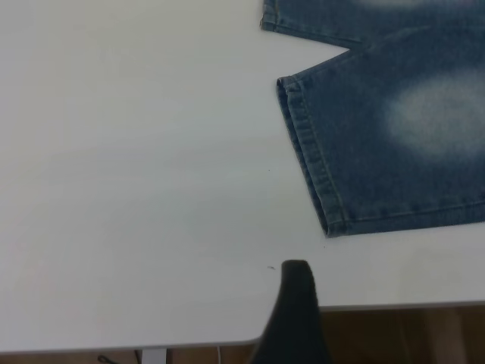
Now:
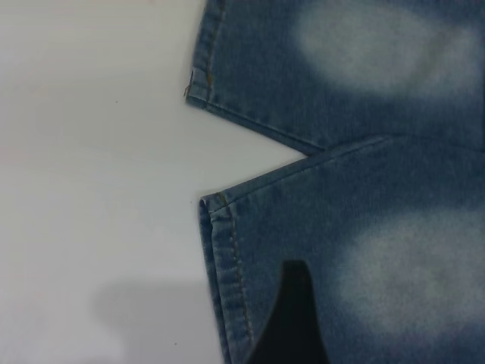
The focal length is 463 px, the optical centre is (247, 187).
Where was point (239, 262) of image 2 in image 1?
[309, 116]
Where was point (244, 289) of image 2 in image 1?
[314, 132]
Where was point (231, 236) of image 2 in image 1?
[301, 101]
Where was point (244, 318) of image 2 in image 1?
[316, 149]
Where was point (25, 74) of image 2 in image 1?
[164, 33]
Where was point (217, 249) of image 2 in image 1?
[292, 109]
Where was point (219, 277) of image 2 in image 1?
[295, 126]
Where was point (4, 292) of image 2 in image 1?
[165, 145]
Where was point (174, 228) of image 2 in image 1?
[263, 102]
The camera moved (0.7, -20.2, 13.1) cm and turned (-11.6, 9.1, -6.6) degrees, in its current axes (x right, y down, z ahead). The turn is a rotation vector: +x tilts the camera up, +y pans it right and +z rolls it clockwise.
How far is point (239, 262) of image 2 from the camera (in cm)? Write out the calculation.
Same point in image 1: (309, 116)
Lens distortion: small
Corrected for the turn = (309, 116) rotated by (11.6, -9.1, 6.6) degrees = (250, 21)
Shift in y = 21 - 262 = -241 px
Pixels from centre = 21 - 187 = -166 px
Depth = (focal length · move down - pixels from centre · move ahead) / shift = (463 · (-20.2) - (-166) · 13.1) / (-241) = (-9352.6 - (-2174.6)) / (-241) = -7178 / (-241) = 29.8 cm
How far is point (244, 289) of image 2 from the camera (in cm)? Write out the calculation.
Same point in image 1: (314, 132)
Lens distortion: small
Corrected for the turn = (314, 132) rotated by (11.6, -9.1, 6.6) degrees = (253, 39)
Shift in y = 39 - 289 = -250 px
Pixels from centre = 39 - 187 = -148 px
Depth = (focal length · move down - pixels from centre · move ahead) / shift = (463 · (-20.2) - (-148) · 13.1) / (-250) = (-9352.6 - (-1938.8)) / (-250) = -7413.8 / (-250) = 29.7 cm
